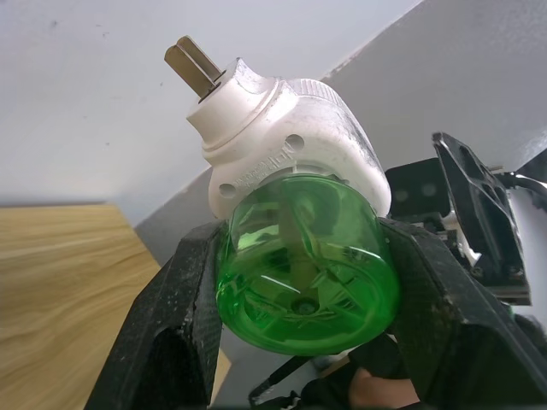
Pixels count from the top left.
(1) Give me the depth of pixel [310, 294].
1: 0.122 meters 2: 0.081 meters
Solution: 2
(2) What is the depth value of pixel [214, 182]?
1: 0.102 meters 2: 0.024 meters 3: 0.049 meters
Solution: 1
(3) From where the camera is, is pixel [212, 95] the more distant one compared to pixel [141, 160]?
1: Yes 2: No
Solution: 2
(4) How much deeper does pixel [249, 135] sit in the image than pixel [534, 352]?
1: 0.037 meters 2: 0.023 meters
Solution: 1
(5) Pixel [214, 182] from pixel [310, 294], distance?
1: 0.402 meters 2: 0.192 meters 3: 0.044 meters 4: 0.091 meters
Solution: 3
